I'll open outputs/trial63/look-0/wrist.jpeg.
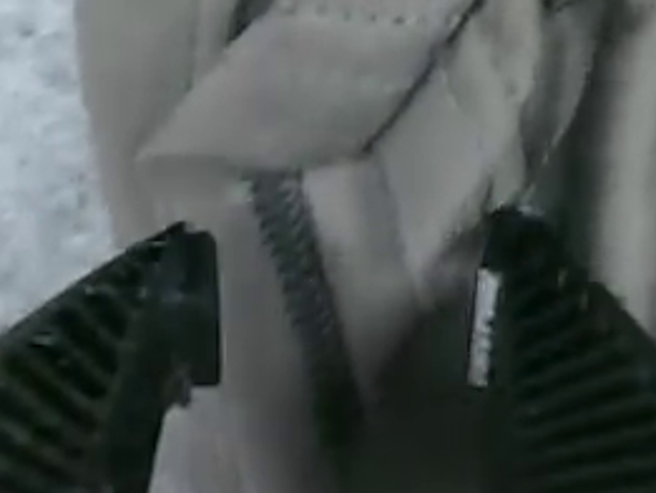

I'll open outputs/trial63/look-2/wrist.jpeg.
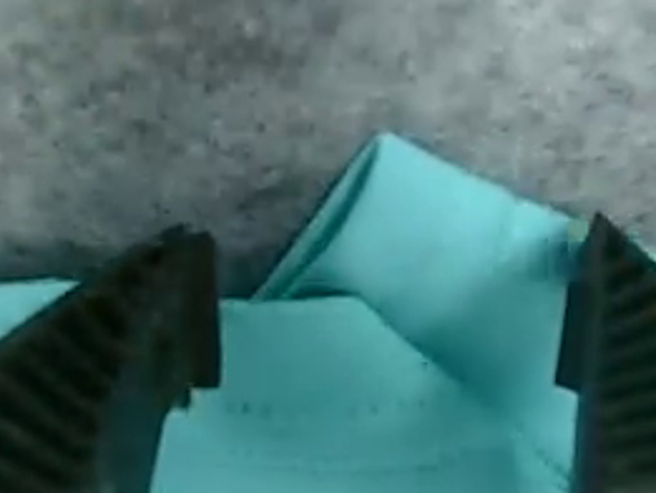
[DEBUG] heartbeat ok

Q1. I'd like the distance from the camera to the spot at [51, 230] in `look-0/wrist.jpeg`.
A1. 0.139 m

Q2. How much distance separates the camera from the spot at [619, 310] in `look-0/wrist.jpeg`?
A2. 0.111 m

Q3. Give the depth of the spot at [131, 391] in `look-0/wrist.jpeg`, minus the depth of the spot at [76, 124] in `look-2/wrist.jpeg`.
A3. -0.022 m

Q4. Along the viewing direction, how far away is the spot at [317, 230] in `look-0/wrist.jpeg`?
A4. 0.129 m

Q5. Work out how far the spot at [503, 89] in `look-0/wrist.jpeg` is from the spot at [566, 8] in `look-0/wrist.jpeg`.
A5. 0.010 m

